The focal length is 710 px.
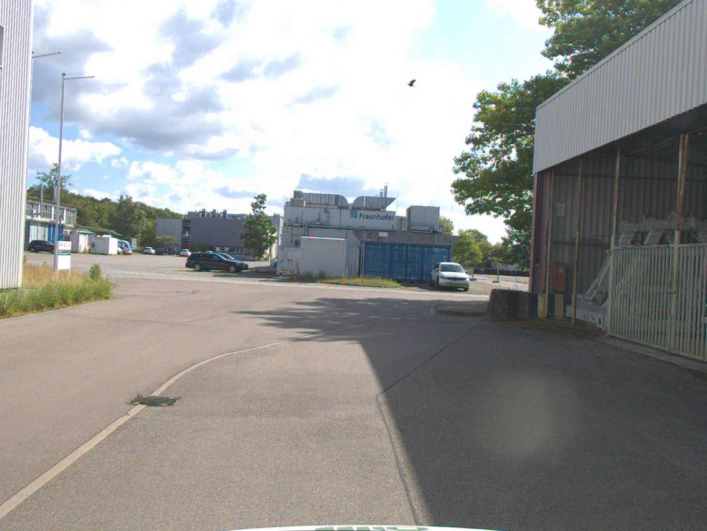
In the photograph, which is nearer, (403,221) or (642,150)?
(642,150)

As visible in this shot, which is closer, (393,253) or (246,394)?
(246,394)

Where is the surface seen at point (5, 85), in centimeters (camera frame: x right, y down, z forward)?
(-906, -446, 1829)

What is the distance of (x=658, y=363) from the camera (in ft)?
36.6

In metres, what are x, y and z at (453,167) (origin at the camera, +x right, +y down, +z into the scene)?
(4.29, -4.01, 30.84)

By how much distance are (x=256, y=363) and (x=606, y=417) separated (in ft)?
16.6

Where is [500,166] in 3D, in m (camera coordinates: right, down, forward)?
(6.04, -3.87, 29.46)

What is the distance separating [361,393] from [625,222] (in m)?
12.4

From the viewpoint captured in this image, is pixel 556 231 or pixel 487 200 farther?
pixel 487 200

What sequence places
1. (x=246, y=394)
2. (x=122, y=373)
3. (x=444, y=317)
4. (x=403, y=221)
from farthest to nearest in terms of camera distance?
(x=403, y=221), (x=444, y=317), (x=122, y=373), (x=246, y=394)

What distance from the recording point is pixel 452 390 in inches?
335

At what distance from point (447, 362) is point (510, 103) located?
69.2ft

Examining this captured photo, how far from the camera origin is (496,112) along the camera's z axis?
28.9m

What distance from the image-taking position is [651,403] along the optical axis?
8.14 metres

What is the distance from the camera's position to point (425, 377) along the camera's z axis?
9365mm

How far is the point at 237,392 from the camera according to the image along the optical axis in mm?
8284

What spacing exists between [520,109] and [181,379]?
22.6 metres

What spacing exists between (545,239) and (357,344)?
29.7 feet

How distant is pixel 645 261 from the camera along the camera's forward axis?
44.7 ft

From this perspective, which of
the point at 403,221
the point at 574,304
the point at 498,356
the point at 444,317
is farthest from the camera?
the point at 403,221

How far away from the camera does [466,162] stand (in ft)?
99.7

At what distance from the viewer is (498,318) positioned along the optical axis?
19.4 meters

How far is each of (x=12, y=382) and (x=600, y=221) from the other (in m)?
16.5
